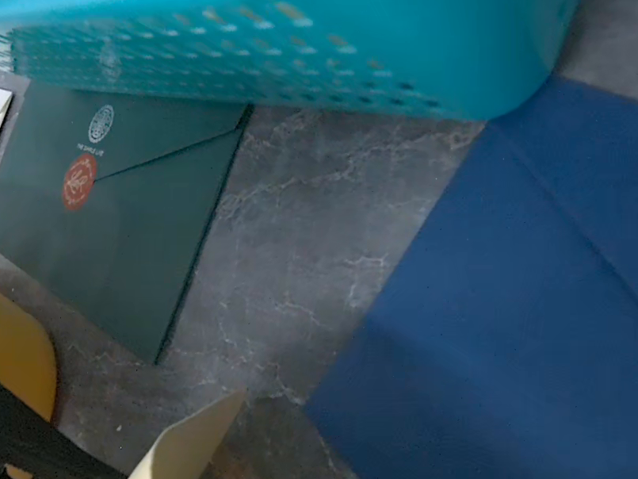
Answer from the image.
**Quick one: depth of the point at [493, 309], in cm? Leave out the unit.**
13.7

**What's the depth to the point at [79, 260], in cm? Leave out the unit.**
25.7

**Which has the larger depth value, the point at [299, 23] or the point at [293, 474]?**
point at [293, 474]

**Please report the distance between the lens and the point at [343, 54]. In cm, please. Leave out the unit.**
11.7

**camera to the point at [564, 419] distance pls
In cm, please. Leave out the unit.**
12.0

**Give me the depth of the point at [405, 321]. In cm, please. Leave out the unit.**
15.0

**need distance the point at [293, 474] to the point at [405, 321]
In cm, please. Leave out the unit.**
5.5

